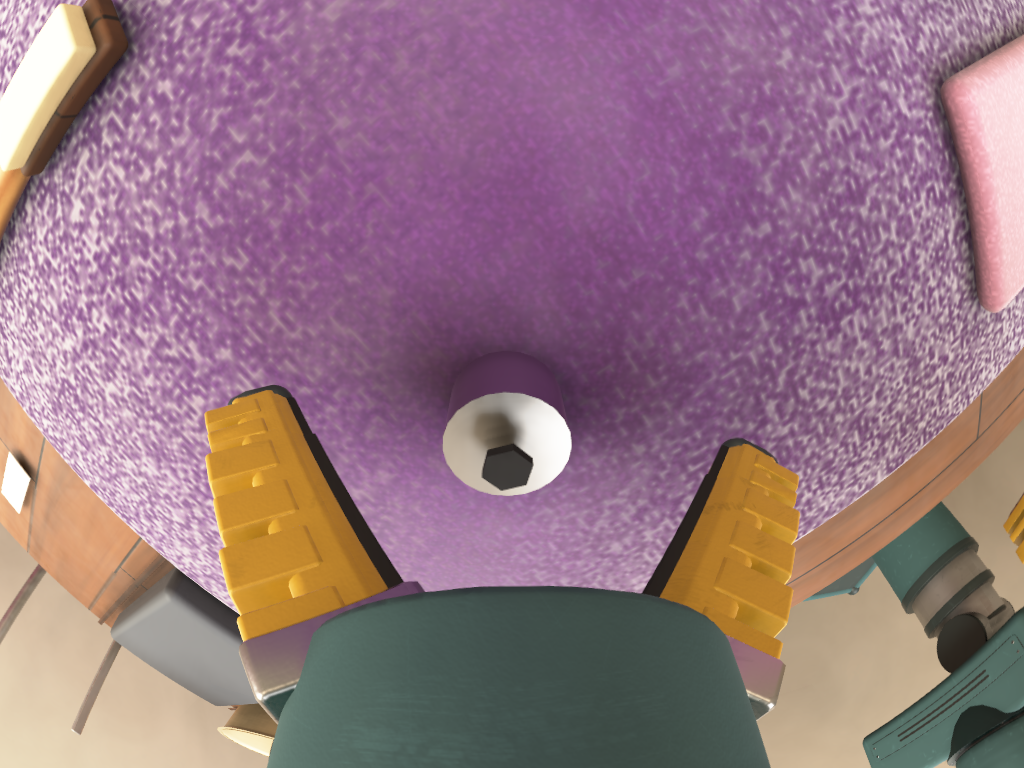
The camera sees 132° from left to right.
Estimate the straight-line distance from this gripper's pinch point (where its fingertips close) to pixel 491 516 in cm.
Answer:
6.4

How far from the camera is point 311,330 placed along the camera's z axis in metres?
0.13

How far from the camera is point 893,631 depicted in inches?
33.34

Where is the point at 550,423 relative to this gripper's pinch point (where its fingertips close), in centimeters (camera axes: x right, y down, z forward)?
(1.1, -1.0, 0.3)

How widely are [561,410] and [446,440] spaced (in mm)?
33

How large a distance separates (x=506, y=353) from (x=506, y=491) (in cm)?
4.2

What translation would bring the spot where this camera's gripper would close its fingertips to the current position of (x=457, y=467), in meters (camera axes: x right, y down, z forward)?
(-0.015, 0.003, 0.009)

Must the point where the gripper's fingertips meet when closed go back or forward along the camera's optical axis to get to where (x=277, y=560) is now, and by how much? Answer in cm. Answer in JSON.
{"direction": "back", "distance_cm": 5.9}

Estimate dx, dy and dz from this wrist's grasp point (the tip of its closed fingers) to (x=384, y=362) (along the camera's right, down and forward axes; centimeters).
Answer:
(-4.0, -2.8, 2.2)

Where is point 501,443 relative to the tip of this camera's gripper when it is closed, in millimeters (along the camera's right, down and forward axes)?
(-2, -5, 5)

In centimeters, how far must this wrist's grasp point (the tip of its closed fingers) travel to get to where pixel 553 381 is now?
3.1

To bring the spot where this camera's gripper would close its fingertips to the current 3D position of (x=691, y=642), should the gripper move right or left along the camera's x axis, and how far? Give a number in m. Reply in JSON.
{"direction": "right", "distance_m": 0.020}

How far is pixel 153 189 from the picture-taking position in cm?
10.5

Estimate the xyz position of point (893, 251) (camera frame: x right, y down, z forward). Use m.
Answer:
(0.144, -0.050, 0.119)

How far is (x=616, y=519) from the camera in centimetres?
17.4

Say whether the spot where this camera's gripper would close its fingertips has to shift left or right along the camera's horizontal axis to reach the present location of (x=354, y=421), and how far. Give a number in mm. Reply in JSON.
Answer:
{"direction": "left", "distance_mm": 55}

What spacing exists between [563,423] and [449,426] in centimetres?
3.1

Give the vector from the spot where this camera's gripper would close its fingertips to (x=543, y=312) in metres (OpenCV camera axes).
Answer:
(0.010, -0.042, 0.015)

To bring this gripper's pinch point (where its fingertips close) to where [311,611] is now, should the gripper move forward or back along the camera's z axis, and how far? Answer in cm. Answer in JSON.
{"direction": "back", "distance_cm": 6.5}

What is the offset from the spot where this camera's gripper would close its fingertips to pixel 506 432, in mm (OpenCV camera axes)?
(-1, -8, 4)
